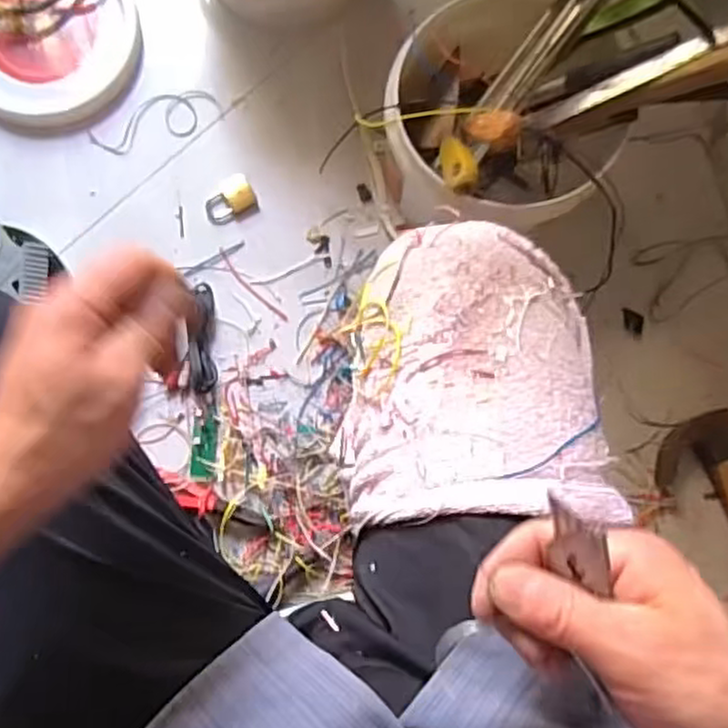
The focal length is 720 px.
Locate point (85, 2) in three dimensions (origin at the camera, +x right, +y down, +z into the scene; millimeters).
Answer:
(-335, -433, 848)

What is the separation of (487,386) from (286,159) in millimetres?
501

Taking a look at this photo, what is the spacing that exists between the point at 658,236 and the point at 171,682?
0.732 meters

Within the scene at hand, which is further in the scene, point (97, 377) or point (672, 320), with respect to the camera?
point (672, 320)

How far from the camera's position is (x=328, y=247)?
0.839 metres

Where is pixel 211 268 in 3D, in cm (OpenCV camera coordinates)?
(-17.9, -11.0, 82.3)

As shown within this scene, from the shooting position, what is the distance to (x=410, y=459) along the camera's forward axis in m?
0.468

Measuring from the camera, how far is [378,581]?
0.463 m

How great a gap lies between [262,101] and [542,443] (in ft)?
1.943

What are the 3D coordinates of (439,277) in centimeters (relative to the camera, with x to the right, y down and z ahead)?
(4.8, -5.8, 50.1)

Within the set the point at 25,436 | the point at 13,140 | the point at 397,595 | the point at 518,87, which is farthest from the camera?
the point at 13,140

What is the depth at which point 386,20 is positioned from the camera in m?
0.874

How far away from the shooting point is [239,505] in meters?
0.773

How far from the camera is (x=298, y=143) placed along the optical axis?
0.859 meters

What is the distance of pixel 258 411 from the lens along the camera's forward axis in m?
0.801

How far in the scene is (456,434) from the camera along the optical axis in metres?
0.451

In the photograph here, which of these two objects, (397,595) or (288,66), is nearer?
(397,595)

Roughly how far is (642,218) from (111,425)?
74.9cm

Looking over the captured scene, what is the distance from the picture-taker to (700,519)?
0.827 m

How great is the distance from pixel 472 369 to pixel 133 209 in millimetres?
520

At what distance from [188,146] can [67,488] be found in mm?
635

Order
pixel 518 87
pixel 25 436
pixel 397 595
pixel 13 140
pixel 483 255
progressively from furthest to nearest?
1. pixel 13 140
2. pixel 518 87
3. pixel 483 255
4. pixel 397 595
5. pixel 25 436

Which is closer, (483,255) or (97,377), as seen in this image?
(97,377)
